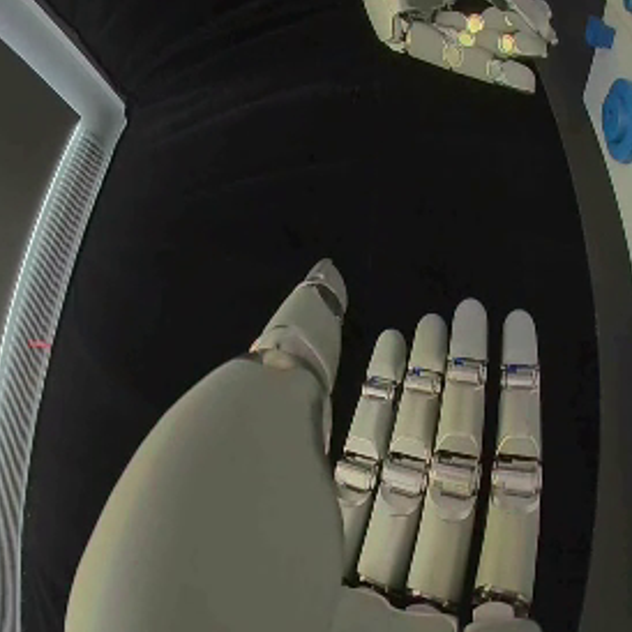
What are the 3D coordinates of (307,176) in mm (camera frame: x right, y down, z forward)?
(-17, -289, 802)

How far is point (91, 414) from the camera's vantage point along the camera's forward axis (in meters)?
0.800

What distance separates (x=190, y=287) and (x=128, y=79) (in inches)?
47.15

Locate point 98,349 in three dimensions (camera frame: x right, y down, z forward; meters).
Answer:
(-0.701, 0.057, 0.870)

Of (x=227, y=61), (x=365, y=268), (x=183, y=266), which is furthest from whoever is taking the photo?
(x=227, y=61)

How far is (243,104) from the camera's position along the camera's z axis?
3.288ft

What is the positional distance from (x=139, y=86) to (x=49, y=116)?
0.479m

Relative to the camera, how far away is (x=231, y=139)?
3.142ft

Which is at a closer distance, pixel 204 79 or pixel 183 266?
pixel 183 266

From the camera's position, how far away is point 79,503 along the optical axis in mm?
715

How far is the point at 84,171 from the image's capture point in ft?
3.695

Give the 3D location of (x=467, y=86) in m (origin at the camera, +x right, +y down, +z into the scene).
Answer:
(0.401, -0.508, 0.742)

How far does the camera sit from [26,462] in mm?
806

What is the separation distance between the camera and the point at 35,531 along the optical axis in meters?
0.736

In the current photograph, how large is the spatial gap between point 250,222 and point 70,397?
0.771m

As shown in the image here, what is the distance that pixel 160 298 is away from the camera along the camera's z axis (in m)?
0.839

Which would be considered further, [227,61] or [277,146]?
[227,61]

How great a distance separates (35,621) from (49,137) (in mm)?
1574

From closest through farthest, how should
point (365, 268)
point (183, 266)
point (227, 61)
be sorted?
1. point (365, 268)
2. point (183, 266)
3. point (227, 61)

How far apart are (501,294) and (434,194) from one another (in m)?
0.228

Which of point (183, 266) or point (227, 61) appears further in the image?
point (227, 61)

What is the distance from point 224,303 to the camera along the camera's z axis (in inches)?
29.85

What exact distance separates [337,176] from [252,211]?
0.760 feet
